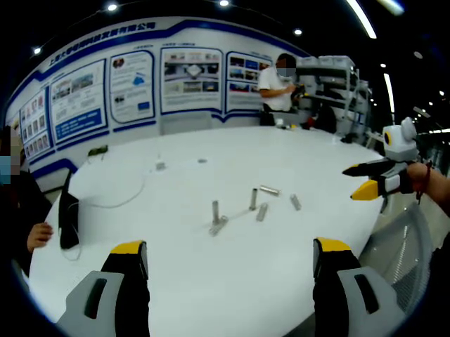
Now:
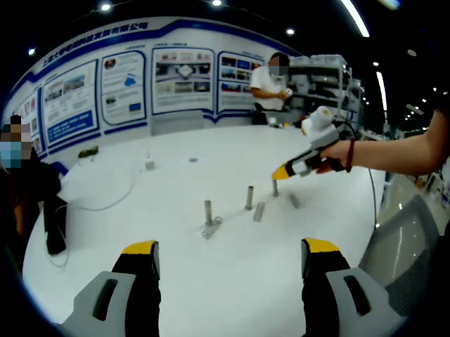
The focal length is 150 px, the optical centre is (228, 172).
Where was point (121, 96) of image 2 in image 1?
[129, 95]
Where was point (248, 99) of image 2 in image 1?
[256, 99]
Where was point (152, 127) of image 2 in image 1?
[160, 126]
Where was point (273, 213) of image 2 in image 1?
[275, 213]
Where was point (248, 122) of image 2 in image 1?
[256, 122]
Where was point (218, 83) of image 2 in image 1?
[226, 83]
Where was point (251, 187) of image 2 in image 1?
[255, 189]
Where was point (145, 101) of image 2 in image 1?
[154, 100]
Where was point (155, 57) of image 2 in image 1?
[163, 57]
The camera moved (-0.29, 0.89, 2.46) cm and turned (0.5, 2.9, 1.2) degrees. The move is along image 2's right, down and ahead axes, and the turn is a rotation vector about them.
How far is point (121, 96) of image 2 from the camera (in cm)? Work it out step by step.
Same point in image 1: (129, 95)
Lens distortion: too large to triangulate
Estimated depth ≈ 146.0 cm
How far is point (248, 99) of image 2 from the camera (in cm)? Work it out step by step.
Same point in image 1: (256, 99)
Lens distortion: too large to triangulate
Estimated depth ≈ 246.9 cm
